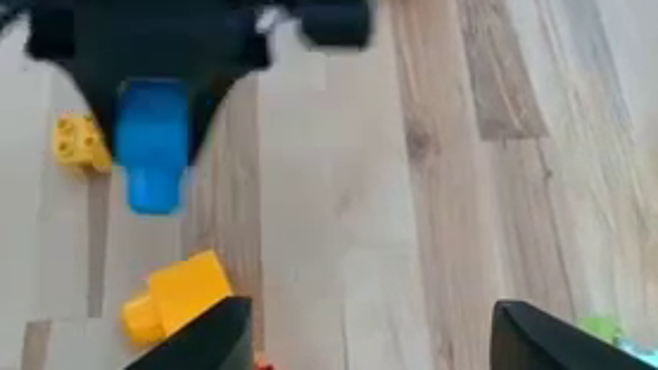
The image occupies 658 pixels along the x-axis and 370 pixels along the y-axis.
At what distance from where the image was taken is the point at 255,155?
1.518 feet

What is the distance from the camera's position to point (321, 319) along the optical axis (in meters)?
0.415

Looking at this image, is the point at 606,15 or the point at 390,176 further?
the point at 606,15

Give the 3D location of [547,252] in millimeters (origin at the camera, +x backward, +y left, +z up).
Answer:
(-426, -119, -37)

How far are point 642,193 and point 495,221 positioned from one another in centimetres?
8.5

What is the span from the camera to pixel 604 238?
1.403 ft

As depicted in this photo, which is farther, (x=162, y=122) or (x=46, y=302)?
(x=46, y=302)

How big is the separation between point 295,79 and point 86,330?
7.72 inches

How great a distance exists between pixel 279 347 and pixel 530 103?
0.209 metres

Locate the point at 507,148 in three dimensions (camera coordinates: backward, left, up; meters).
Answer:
(-0.456, -0.104, 0.021)

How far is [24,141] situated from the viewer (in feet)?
1.560

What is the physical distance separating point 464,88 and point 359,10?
16.8cm

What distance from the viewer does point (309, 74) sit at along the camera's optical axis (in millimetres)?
486

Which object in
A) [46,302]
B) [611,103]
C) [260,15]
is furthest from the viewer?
[611,103]

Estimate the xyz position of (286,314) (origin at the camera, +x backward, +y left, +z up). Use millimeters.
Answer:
(-417, 24, -70)

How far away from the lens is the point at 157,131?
13.42 inches

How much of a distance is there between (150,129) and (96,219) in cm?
12.8

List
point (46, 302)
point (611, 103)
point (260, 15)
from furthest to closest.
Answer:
point (611, 103) → point (46, 302) → point (260, 15)

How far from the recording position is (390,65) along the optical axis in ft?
1.594

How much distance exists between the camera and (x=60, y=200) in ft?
1.493

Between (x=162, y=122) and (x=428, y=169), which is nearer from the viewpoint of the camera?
(x=162, y=122)

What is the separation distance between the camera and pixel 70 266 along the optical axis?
436 mm

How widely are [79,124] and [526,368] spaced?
0.408 m
